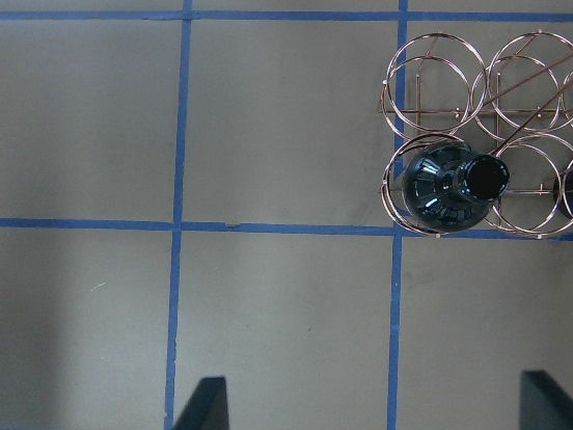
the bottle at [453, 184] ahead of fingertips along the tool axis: 141 mm
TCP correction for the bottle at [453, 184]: Right 60 mm; up 60 mm
